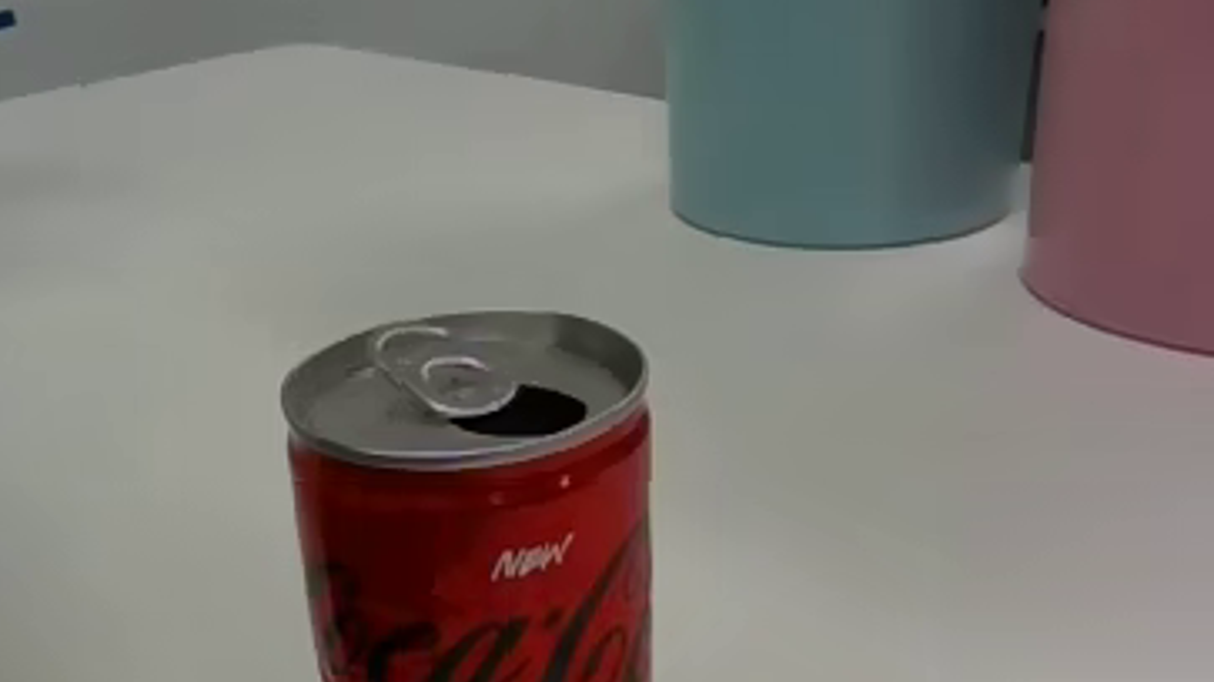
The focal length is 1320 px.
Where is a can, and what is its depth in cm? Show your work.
Location: (479, 666)
Opposite edges: (321, 671), (651, 648)
Size in the image = √((651 - 321)² + (671 - 648)²) = 331 px
Real size ≈ 4.9 cm
Depth = focal length · real size / size in the image = 1320 · 4.9 / 331 = 19.5 cm
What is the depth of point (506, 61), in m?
1.876
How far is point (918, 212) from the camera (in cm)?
52.4
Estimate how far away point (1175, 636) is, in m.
0.290
